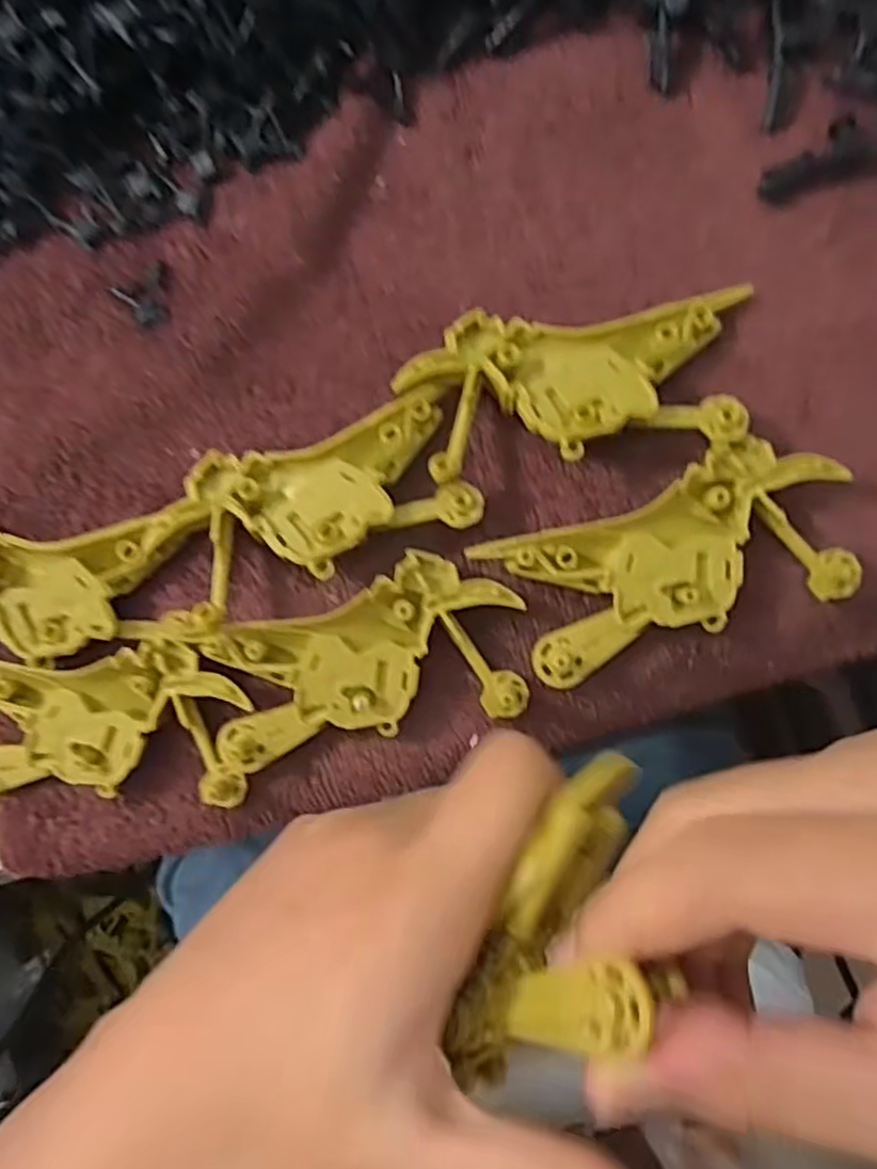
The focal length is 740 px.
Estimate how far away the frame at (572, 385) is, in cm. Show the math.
Opposite edges: (391, 390), (722, 329)
True size ~ 10.1 cm
Size in pixels = sqrt((722 - 391)**2 + (390 - 329)**2) = 337 px
Depth = focal length * true size / size in pixels = 740 * 10.1 / 337 = 22.2 cm
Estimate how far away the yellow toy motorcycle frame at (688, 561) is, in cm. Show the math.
Opposite edges: (517, 577), (848, 469)
True size ~ 10.5 cm
Size in pixels = sqrt((848 - 517)**2 + (577 - 469)**2) = 348 px
Depth = focal length * true size / size in pixels = 740 * 10.5 / 348 = 22.3 cm
